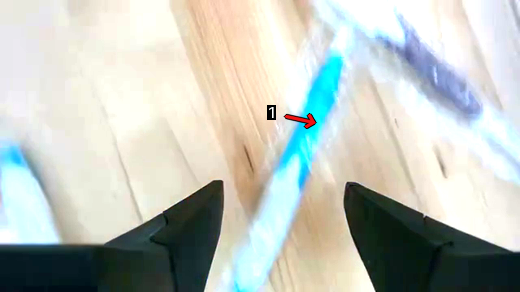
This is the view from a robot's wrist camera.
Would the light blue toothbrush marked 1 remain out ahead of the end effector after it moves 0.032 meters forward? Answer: no
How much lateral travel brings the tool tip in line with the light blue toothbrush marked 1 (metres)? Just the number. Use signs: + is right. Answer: +0.013
